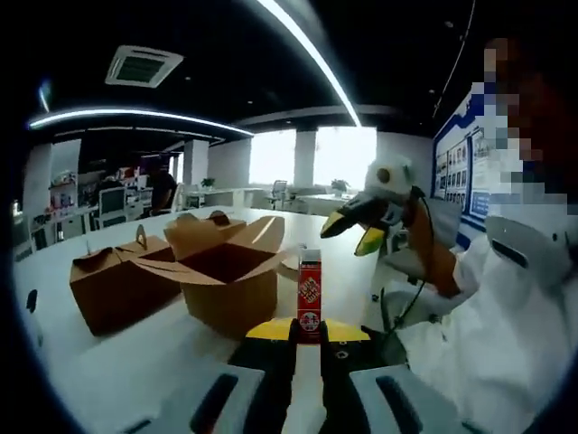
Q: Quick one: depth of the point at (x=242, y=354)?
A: 0.065 meters
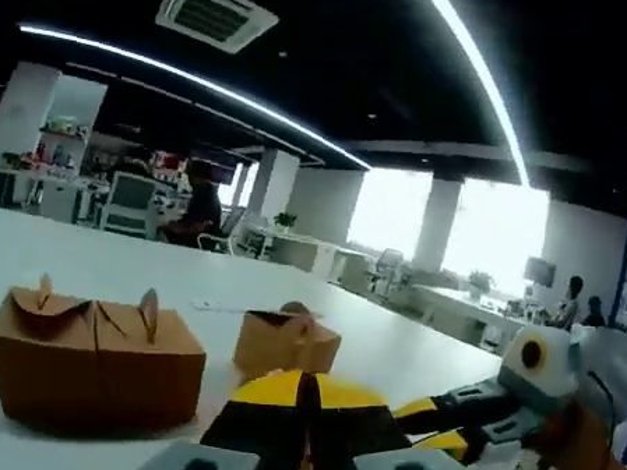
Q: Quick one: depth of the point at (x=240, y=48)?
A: 2.299 meters
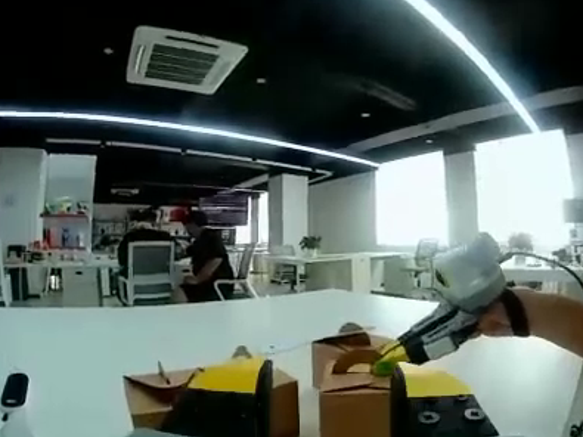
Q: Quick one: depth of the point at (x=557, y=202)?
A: 3.129 meters
